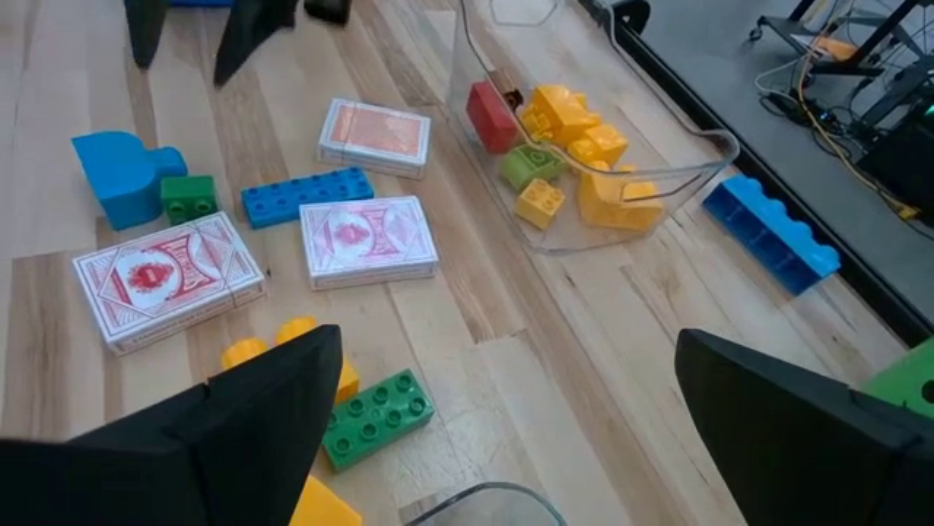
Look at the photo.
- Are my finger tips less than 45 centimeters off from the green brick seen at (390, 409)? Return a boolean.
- True
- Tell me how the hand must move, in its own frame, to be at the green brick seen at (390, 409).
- Left 5.6 centimeters, down 12.2 centimeters, forward 13.5 centimeters
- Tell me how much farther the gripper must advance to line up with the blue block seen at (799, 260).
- Around 31.6 centimeters
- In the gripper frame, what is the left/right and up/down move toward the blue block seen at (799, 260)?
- Right 29.6 centimeters, down 9.5 centimeters
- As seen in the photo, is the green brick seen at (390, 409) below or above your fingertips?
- Below
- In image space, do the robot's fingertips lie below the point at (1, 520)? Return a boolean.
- False
